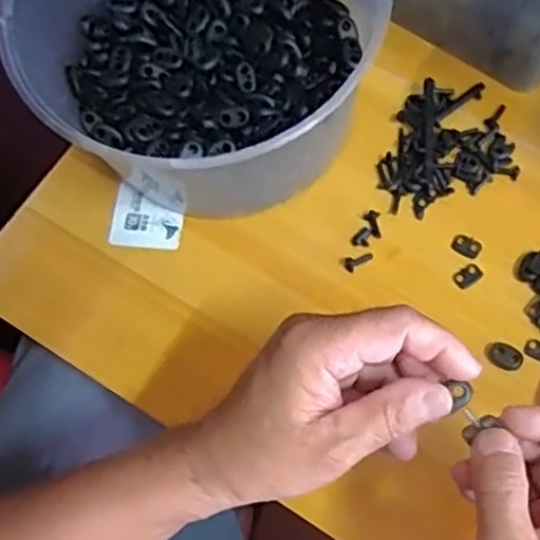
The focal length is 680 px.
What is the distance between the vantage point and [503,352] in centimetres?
41.9

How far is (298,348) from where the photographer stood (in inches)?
11.63

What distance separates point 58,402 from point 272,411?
0.246 meters

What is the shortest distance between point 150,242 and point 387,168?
0.172 meters

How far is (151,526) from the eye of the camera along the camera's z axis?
0.316 metres

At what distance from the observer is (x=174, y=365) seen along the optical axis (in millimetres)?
456

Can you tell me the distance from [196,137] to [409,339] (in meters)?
0.237

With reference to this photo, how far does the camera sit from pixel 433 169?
480 mm

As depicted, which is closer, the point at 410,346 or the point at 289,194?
the point at 410,346

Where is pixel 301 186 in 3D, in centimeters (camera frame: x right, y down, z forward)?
(2.4, -5.3, 48.3)

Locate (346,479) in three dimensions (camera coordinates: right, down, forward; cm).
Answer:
(4.6, 12.8, 39.9)

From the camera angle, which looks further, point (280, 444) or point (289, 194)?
point (289, 194)

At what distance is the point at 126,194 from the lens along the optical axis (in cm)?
51.3

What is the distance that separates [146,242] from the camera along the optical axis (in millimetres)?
499

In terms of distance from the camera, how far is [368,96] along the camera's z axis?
0.511 metres

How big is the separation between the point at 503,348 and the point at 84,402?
288 millimetres

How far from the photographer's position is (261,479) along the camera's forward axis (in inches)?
11.63

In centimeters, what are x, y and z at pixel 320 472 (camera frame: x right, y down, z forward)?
(2.3, 9.1, 29.4)

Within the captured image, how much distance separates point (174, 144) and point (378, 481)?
0.253 meters

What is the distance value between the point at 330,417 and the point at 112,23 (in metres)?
0.345
